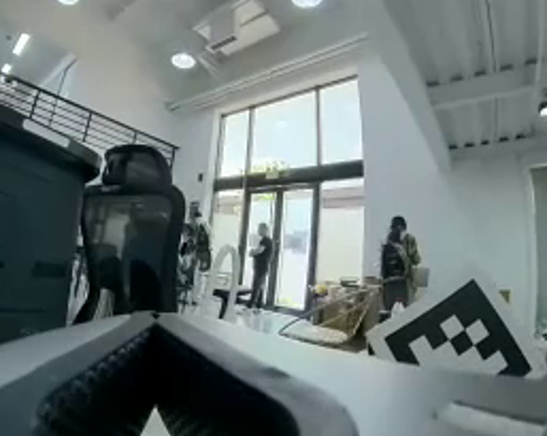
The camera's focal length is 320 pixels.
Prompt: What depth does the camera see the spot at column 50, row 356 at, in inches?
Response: 2.7 in

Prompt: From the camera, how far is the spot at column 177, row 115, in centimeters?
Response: 743.6 cm

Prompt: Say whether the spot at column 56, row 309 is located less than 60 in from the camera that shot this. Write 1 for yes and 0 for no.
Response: 1

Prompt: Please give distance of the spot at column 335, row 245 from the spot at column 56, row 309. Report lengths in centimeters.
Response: 546.8 cm

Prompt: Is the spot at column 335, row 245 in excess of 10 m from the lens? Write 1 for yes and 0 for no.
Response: 0

